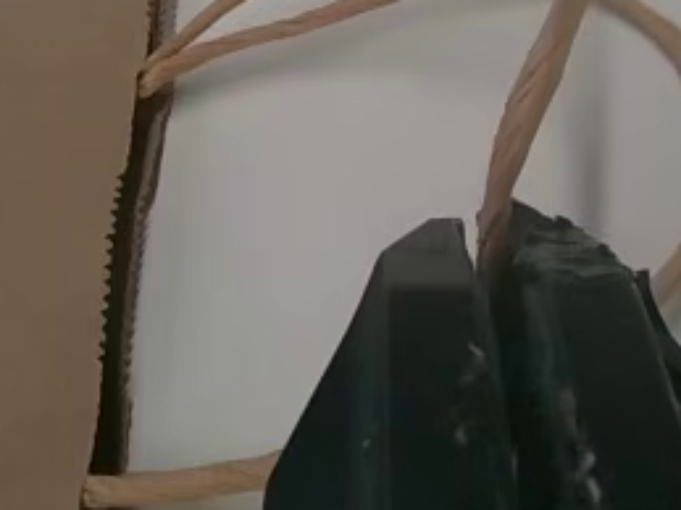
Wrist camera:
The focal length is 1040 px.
Depth comparison between pixel <243, 140> and pixel <469, 316>: which is farther? Answer: Pixel <243, 140>.
How far is pixel <169, 485> from where the picture was taken? Answer: Approximately 129 mm.
Give the depth of pixel <180, 485> relative to the camera. Answer: Approximately 129 mm.
Depth reading at pixel <56, 461>? Answer: Approximately 133 mm.
what is distance of pixel <611, 74> to the camera Answer: Approximately 141 mm.
